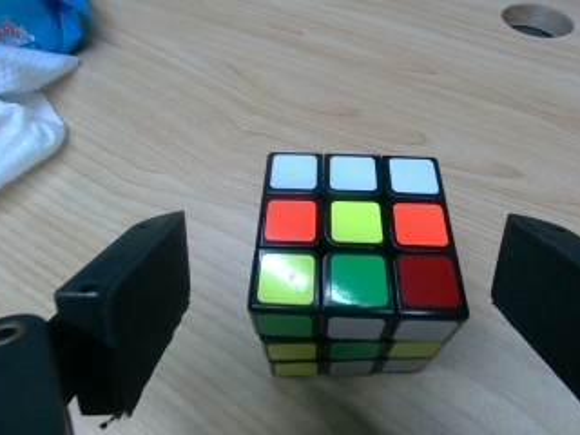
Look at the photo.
What is the distance between the camera and the cube at (356, 263)? 4 inches
In this picture, how far from the camera is point (570, 38)? 10 inches
What's the depth of point (370, 415) in this frame? 5 inches
How far back from the lens is point (274, 95)? 9 inches
